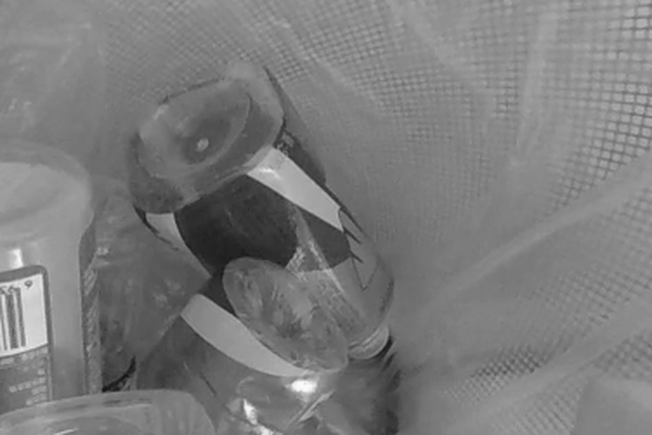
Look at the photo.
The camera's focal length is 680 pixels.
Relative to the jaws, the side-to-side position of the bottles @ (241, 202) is 0.3 cm to the right.
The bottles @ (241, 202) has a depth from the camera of 24.2 cm.
